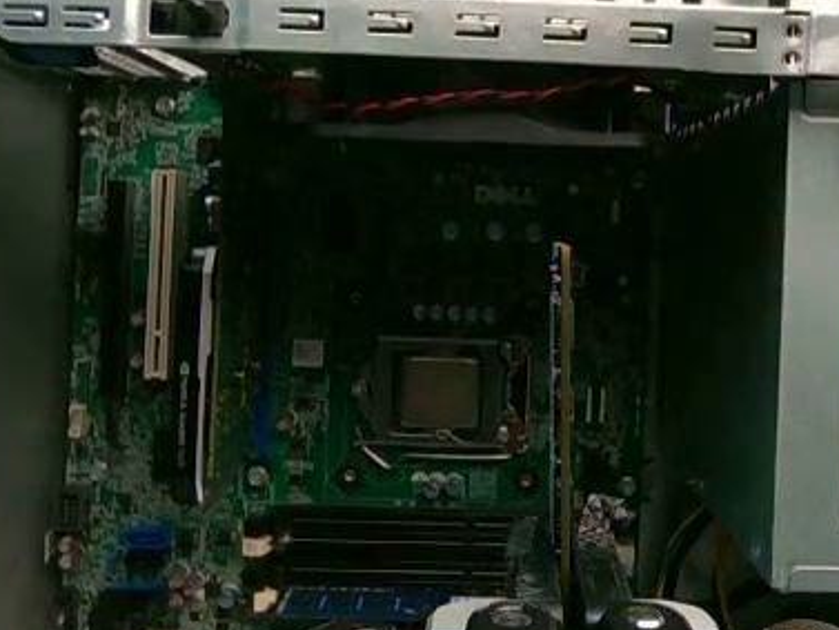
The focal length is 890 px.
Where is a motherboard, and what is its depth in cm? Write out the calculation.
Position in the image: (346, 395)
Edge pixels: (71, 366), (641, 409)
Apparent span = sqrt((641 - 71)^2 + (409 - 366)^2) = 572 px
True span ≈ 24.1 cm
Depth = focal length * true span / apparent span = 890 * 24.1 / 572 = 37.5 cm
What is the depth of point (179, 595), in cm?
36.0
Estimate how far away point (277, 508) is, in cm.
36.9
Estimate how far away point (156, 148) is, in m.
0.372
